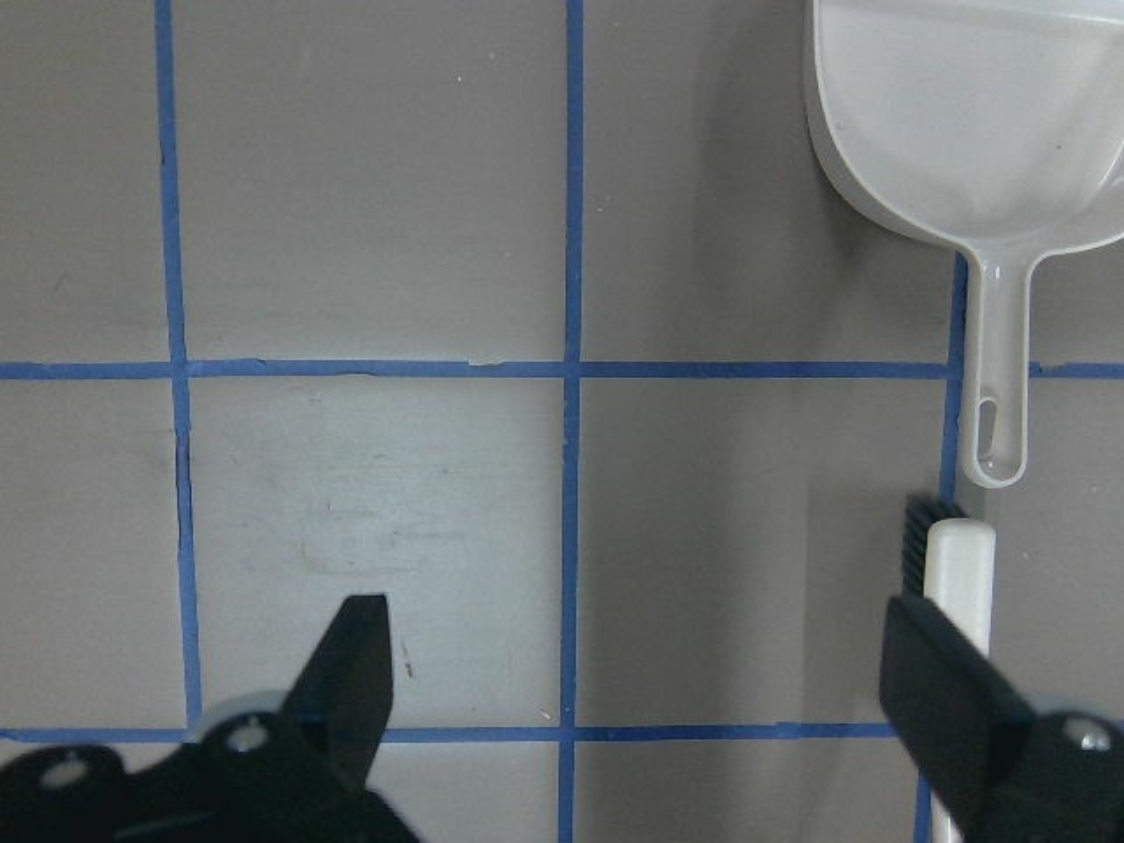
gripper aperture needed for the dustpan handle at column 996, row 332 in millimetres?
I'd put it at 34 millimetres.
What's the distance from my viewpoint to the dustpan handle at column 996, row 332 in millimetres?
Approximately 433 millimetres.
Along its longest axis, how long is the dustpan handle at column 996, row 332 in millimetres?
About 120 millimetres, I think.
